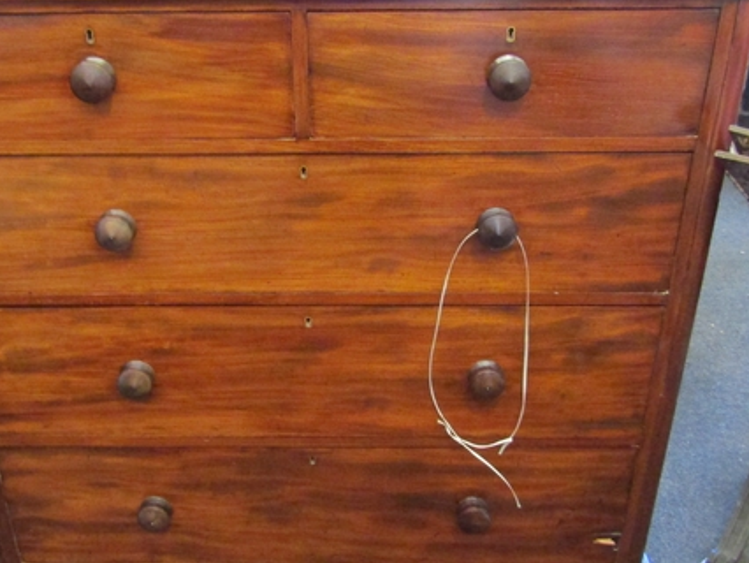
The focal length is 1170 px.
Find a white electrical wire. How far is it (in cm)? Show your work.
Location: (524, 373)
Opposite edges: (475, 229), (517, 507)
Span in the image = √((517 − 475)² + (507 − 229)²) = 281 px
Real span ≈ 45.3 cm
Depth = focal length × real span / span in the image = 1170 × 45.3 / 281 = 188.6 cm
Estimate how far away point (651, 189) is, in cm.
165.7
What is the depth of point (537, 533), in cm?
198.5
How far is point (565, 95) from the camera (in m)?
1.594
